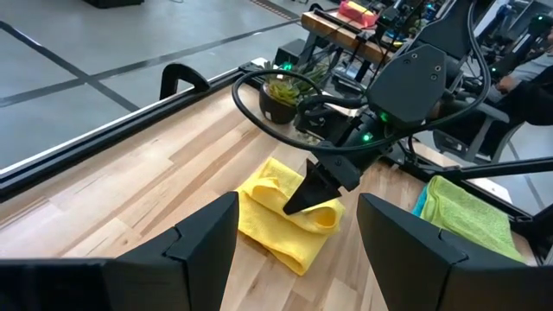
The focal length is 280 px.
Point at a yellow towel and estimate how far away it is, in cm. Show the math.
Location: (292, 234)
Edges: (245, 182), (324, 242)
Size in pixels = sqrt((324 - 245)**2 + (242 - 182)**2) = 99 px
Physical size ~ 14.5 cm
Distance = focal length * physical size / size in pixels = 280 * 14.5 / 99 = 41.0 cm
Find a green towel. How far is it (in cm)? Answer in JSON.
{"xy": [455, 212], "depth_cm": 47.9}
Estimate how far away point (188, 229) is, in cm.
7.3
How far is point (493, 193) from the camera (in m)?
0.652
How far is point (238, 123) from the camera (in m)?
0.547
